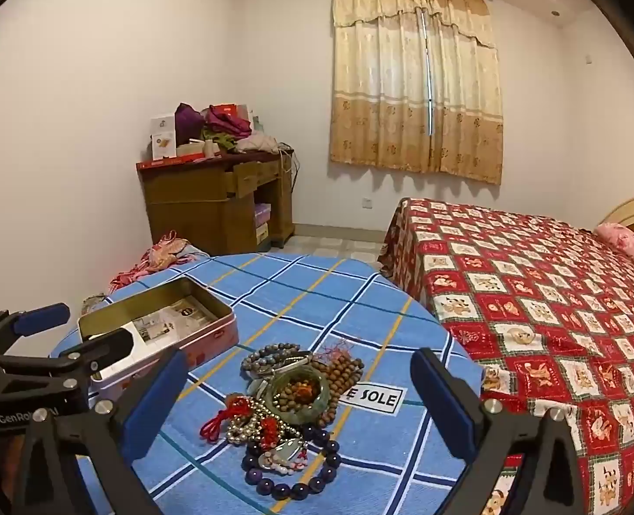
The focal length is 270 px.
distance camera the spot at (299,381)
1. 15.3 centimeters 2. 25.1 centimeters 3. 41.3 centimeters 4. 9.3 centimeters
2
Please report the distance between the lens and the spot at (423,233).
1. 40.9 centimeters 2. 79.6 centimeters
2
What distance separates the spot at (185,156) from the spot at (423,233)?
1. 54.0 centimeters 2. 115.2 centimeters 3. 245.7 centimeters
2
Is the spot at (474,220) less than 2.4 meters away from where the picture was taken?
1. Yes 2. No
1
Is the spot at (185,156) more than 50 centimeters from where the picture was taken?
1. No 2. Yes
2
